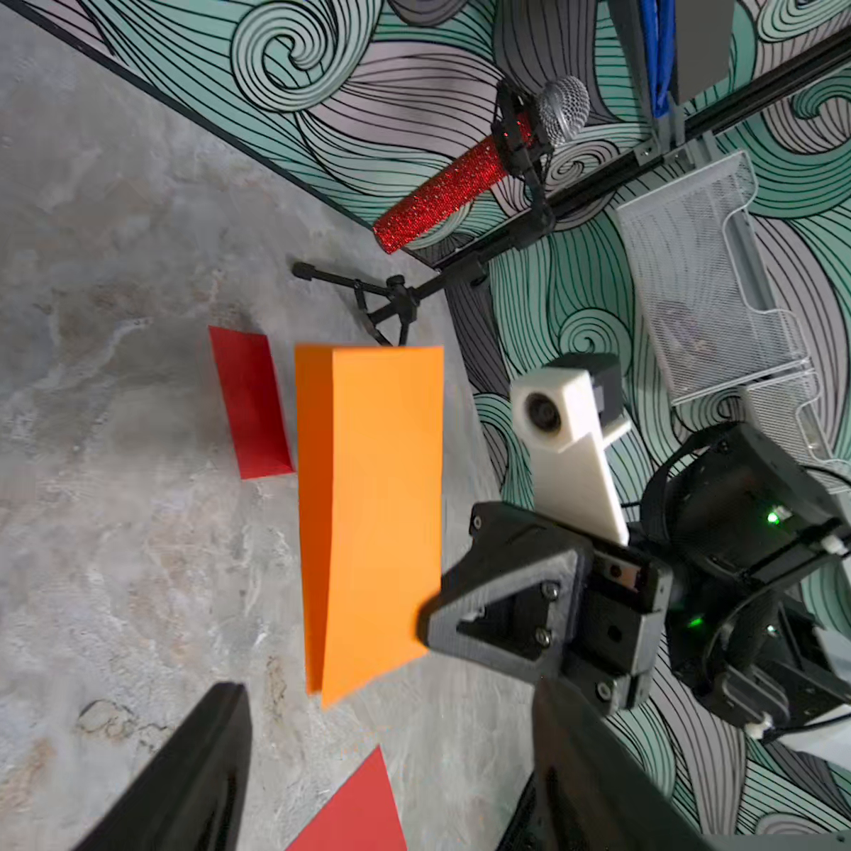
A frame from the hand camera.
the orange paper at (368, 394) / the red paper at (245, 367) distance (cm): 27
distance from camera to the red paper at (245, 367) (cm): 40
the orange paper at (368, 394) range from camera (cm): 16
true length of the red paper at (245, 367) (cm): 12
